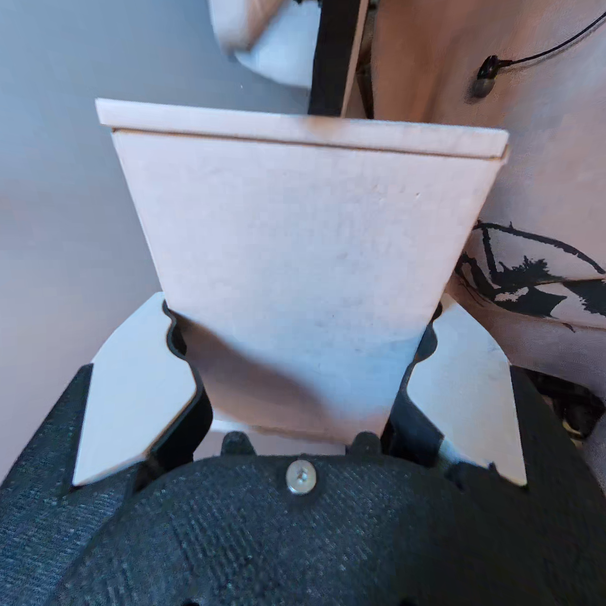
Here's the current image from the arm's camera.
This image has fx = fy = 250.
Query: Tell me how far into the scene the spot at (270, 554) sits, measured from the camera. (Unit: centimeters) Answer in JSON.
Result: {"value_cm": 4}
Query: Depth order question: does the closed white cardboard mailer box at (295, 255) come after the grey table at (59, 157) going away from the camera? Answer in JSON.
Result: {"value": false}
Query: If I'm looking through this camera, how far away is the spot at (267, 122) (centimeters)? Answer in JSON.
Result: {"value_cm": 6}
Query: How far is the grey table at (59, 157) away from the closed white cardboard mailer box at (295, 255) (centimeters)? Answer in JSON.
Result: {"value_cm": 16}
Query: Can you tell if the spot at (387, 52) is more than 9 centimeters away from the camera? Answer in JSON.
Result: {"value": true}
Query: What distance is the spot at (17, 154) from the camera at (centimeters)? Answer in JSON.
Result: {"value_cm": 13}
